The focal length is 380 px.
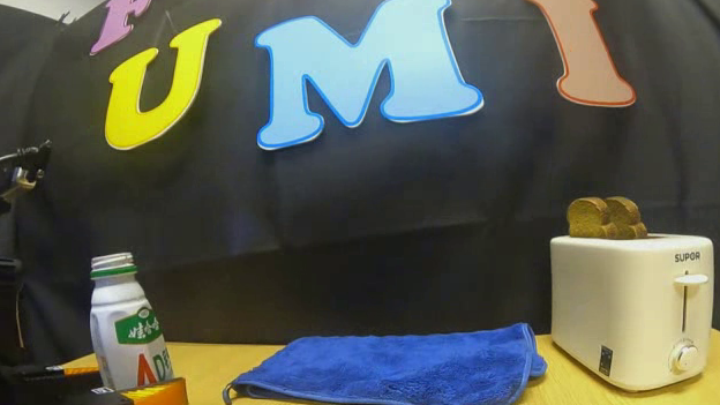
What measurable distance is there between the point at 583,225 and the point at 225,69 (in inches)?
24.72

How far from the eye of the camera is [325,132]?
0.555 m

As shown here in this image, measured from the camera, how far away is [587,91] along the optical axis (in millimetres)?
505

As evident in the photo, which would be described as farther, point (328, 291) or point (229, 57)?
point (229, 57)

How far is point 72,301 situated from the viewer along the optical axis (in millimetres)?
573

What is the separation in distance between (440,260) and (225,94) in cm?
47.9

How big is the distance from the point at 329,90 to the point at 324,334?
43.5cm

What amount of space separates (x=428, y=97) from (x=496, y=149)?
0.133m

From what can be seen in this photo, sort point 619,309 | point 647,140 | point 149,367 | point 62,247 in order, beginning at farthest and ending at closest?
point 62,247 → point 647,140 → point 619,309 → point 149,367

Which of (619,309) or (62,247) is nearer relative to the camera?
(619,309)

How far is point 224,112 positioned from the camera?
0.595 meters

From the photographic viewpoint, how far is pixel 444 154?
521 millimetres

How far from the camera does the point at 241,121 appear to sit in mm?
585

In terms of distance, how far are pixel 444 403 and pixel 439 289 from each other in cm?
24.3

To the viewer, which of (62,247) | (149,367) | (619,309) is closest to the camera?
(149,367)

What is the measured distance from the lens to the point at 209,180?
58.9cm

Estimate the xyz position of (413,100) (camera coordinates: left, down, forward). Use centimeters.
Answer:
(-7.8, -17.9, 53.8)

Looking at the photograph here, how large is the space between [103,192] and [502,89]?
769 mm

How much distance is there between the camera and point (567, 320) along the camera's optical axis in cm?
37.3

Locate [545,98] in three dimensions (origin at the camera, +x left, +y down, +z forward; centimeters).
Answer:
(-28.2, -20.4, 51.2)

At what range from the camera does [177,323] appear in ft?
1.935

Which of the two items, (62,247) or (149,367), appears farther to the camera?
(62,247)

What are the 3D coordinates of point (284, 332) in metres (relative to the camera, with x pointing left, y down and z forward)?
(0.125, 0.234, 0.545)
